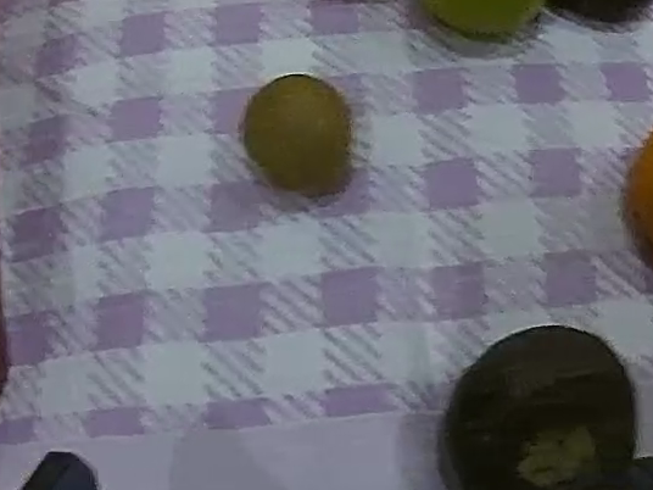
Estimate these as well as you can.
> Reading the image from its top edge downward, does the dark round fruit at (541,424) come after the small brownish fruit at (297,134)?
yes
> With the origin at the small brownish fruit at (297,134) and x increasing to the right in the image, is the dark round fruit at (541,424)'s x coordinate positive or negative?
positive
